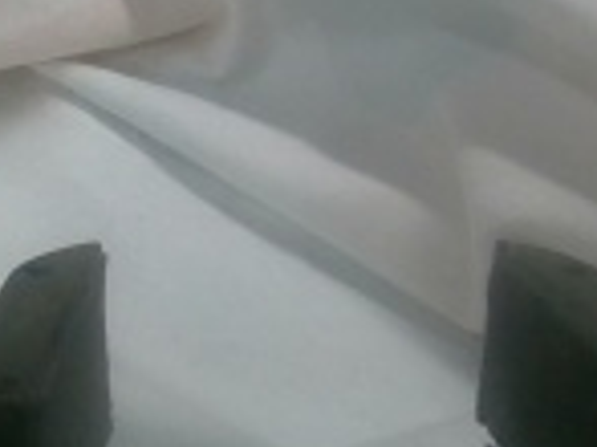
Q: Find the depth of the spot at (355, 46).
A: 20.2cm.
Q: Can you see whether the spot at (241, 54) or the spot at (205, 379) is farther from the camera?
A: The spot at (241, 54).
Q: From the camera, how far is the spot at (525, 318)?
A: 8.8cm.
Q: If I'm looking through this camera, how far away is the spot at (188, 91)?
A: 22.2cm.
